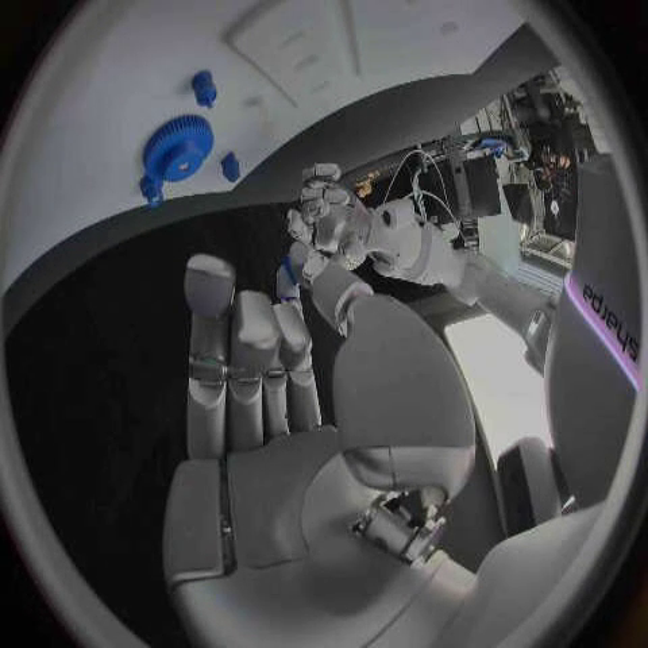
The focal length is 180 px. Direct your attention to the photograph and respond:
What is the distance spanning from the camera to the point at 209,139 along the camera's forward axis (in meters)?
0.10

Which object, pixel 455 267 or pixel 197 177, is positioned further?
pixel 455 267

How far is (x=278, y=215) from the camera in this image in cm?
130.5

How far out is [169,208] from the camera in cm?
17.9

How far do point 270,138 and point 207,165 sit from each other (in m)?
0.08

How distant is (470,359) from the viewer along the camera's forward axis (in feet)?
5.67

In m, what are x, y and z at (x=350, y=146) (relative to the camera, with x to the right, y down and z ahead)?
(0.071, -0.315, 0.329)

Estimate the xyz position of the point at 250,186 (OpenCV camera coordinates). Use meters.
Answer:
(-0.133, -0.213, 0.304)

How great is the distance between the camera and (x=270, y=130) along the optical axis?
0.16 metres

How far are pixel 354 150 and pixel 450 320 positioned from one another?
9.142 feet

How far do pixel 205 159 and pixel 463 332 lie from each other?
276.3cm

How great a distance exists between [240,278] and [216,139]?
779 millimetres

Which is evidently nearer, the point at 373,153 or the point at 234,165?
the point at 234,165

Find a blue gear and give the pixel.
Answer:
(177, 142)

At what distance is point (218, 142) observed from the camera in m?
0.13

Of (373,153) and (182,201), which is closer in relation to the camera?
(182,201)

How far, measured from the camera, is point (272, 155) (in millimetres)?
233

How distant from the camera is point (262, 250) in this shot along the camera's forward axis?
105.7 centimetres
